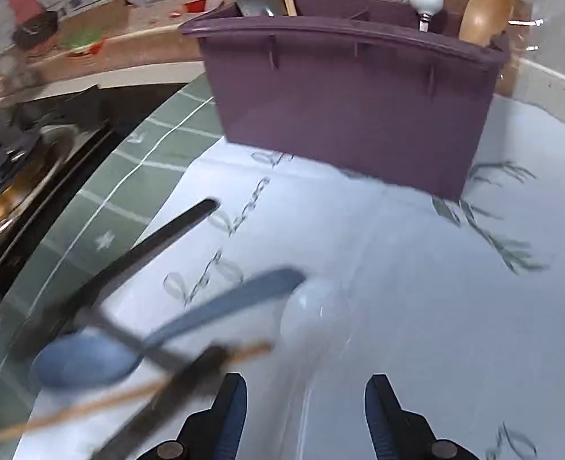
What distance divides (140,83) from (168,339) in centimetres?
36.3

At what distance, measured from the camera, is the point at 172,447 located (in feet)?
0.237

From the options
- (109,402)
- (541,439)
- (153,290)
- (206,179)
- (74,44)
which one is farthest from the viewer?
(74,44)

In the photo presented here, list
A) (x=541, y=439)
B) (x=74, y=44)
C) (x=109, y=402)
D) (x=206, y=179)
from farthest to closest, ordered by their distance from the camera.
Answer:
1. (x=74, y=44)
2. (x=206, y=179)
3. (x=109, y=402)
4. (x=541, y=439)

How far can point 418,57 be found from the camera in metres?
0.148

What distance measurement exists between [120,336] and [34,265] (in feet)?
0.354

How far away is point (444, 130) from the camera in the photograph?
0.172 meters

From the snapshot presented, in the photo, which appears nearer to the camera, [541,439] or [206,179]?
[541,439]

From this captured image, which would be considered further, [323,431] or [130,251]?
[130,251]

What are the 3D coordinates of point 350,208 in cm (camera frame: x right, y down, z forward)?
(4.1, -1.4, 21.0)

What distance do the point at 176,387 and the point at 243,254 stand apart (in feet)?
0.272

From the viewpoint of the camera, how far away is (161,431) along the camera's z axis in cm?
13.7

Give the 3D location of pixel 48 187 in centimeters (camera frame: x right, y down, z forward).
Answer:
(-21.3, -4.9, 26.7)

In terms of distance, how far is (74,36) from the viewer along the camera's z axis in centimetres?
46.9

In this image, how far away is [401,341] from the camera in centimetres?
15.3

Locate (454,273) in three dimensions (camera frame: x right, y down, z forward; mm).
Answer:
(93, 21, 172)

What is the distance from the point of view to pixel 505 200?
203mm

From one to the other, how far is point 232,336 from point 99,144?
0.252 metres

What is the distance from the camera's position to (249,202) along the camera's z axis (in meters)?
0.224

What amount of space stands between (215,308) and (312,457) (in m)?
0.090

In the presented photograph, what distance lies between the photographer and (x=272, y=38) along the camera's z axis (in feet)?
0.589

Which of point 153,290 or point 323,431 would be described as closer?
point 323,431

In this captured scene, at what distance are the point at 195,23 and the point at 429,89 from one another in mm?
146
